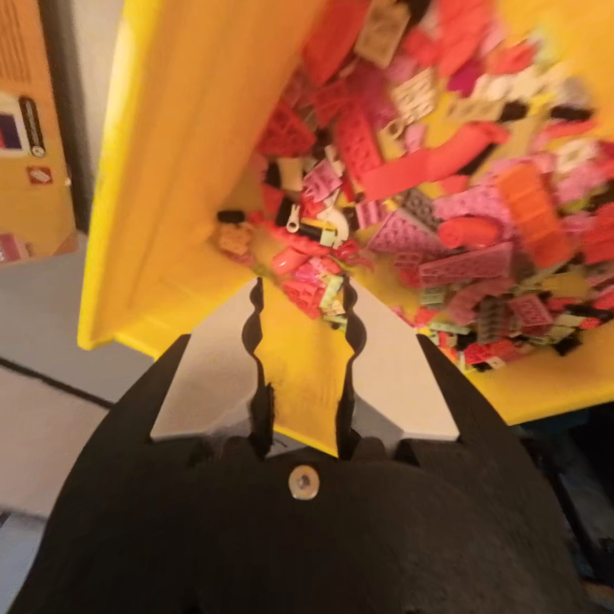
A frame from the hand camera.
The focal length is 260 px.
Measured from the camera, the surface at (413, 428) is 64 mm away.
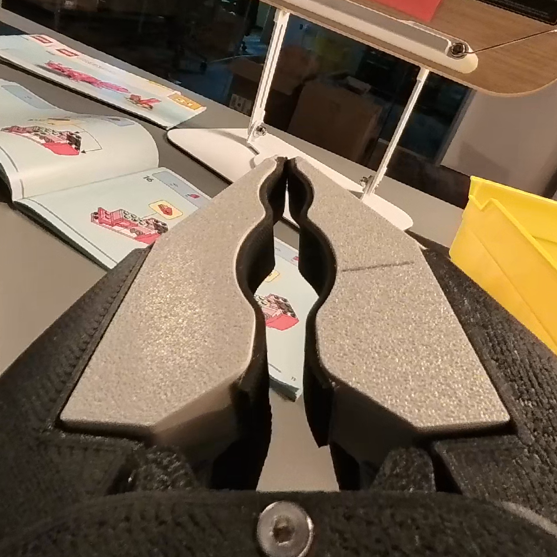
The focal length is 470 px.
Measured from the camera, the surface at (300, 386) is 232 mm away.
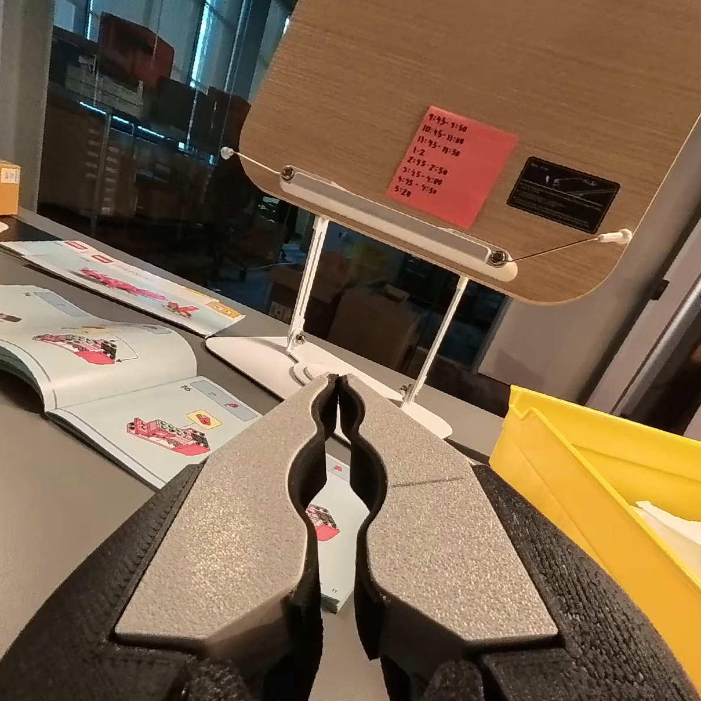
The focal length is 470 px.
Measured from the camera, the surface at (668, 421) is 2564 mm away.
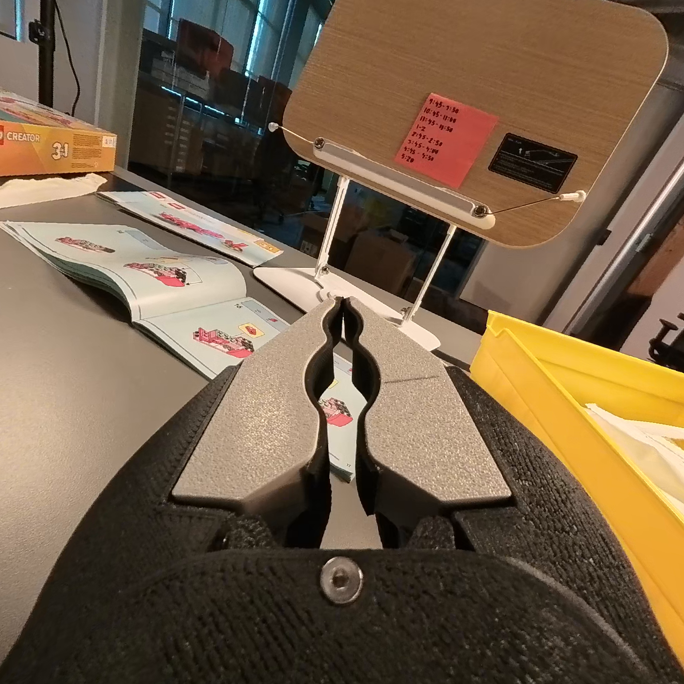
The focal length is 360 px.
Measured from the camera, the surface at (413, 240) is 4129 mm away.
